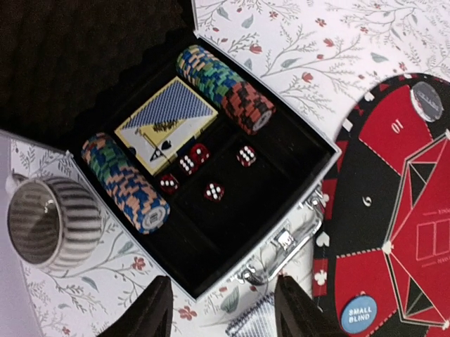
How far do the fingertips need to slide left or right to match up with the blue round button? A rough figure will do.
I need to move sideways to line up with the blue round button, and the move is 15 cm right.
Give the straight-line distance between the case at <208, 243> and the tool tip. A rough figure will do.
The case at <208, 243> lies roughly 13 cm from the fingertips.
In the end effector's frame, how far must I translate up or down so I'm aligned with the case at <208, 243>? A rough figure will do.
The up/down offset of the case at <208, 243> from the tool axis, in the gripper's frame, is 7 cm down.
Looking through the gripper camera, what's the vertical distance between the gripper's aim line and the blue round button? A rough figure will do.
In the end effector frame, the vertical misalignment between the approach axis and the blue round button is 16 cm down.
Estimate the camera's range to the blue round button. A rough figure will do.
The blue round button appears at a camera distance of 21 cm.
